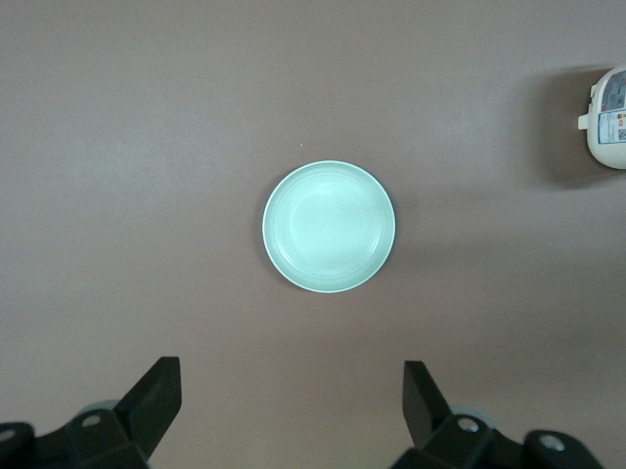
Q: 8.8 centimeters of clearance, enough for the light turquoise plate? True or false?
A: False
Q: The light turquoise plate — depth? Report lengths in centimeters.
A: 54.8 centimeters
